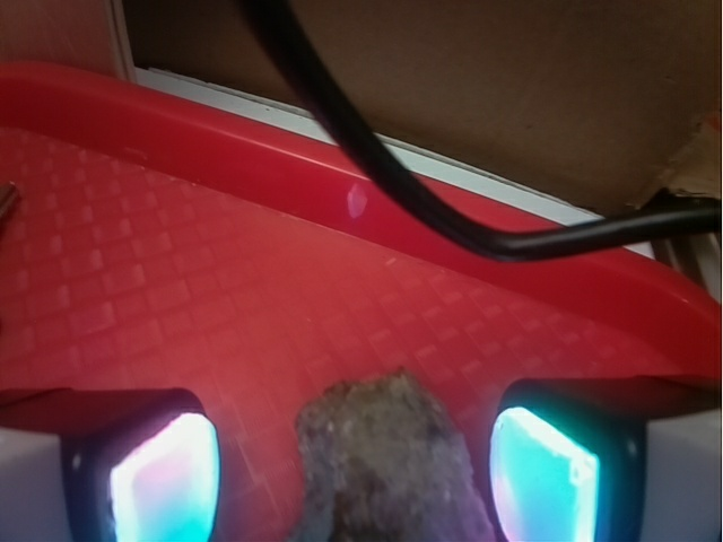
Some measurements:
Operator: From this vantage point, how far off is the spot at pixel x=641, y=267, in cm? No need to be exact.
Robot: About 11 cm.
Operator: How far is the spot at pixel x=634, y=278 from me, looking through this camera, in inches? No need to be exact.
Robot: About 4 in.
